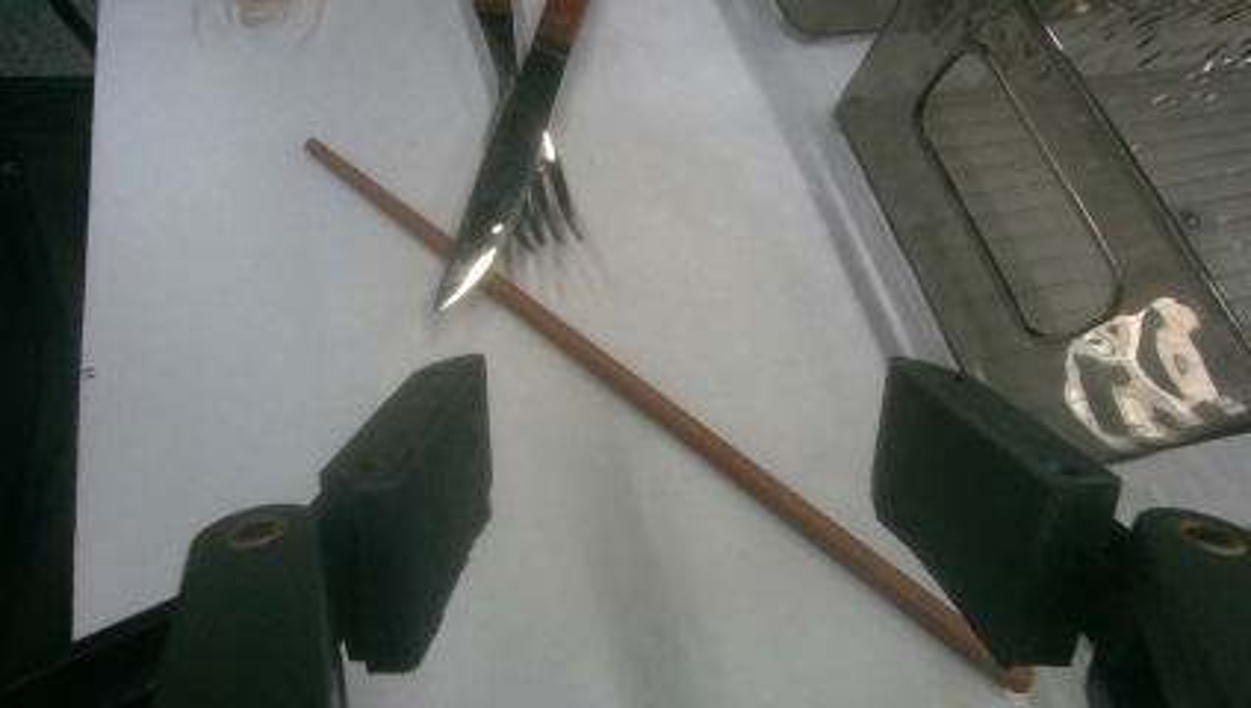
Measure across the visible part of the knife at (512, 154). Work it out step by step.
Real size ≈ 1.5 cm
Opposite edges: (487, 146), (531, 161)
Apparent size = sqrt((531 - 487)^2 + (161 - 146)^2) = 46 px
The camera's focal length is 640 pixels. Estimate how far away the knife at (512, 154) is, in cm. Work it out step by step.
Distance = focal length * real size / apparent size = 640 * 1.5 / 46 = 20.9 cm
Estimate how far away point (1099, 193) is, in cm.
14.8
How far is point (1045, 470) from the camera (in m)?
0.068
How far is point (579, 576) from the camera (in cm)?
16.2
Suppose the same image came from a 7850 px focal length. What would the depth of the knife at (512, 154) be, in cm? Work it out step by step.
Distance = focal length * real size / apparent size = 7850 * 1.5 / 46 = 256.0 cm
